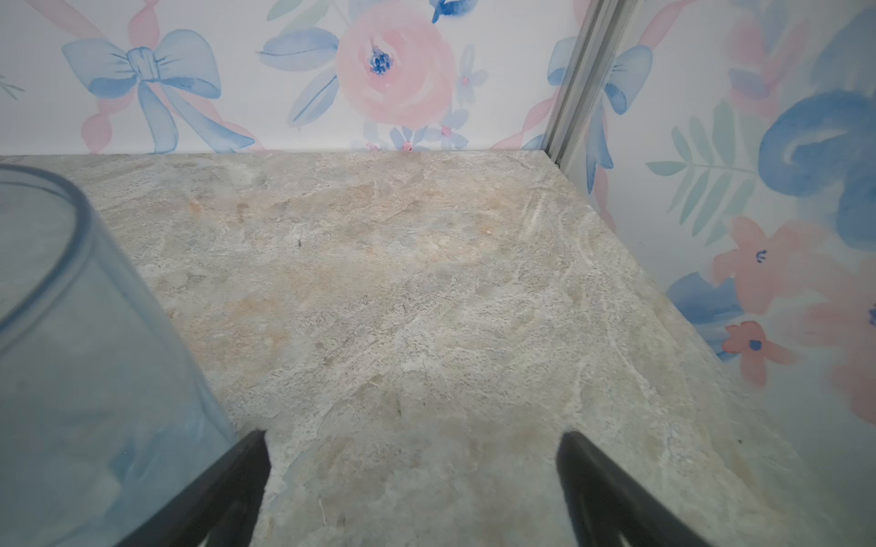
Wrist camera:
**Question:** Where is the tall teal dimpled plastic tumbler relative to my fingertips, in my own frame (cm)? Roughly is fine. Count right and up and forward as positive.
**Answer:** [-7, +5, -1]

